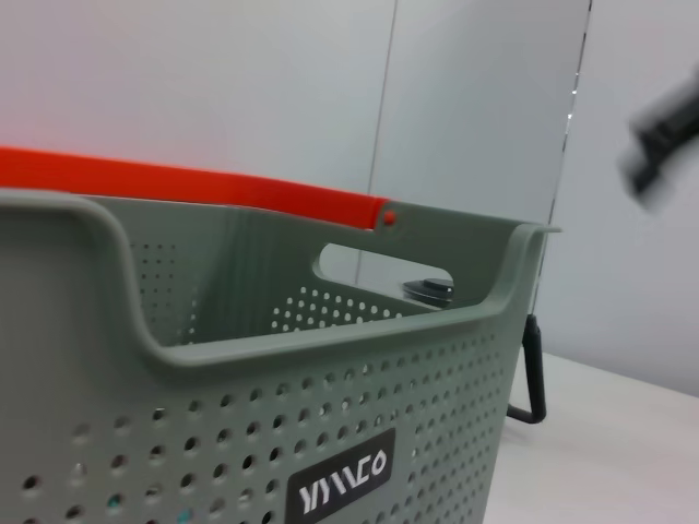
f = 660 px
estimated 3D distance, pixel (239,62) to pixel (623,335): 654mm.
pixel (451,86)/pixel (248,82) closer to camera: Pixel (248,82).
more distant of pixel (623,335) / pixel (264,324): Pixel (623,335).
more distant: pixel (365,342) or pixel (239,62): Pixel (239,62).
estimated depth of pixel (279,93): 530mm.
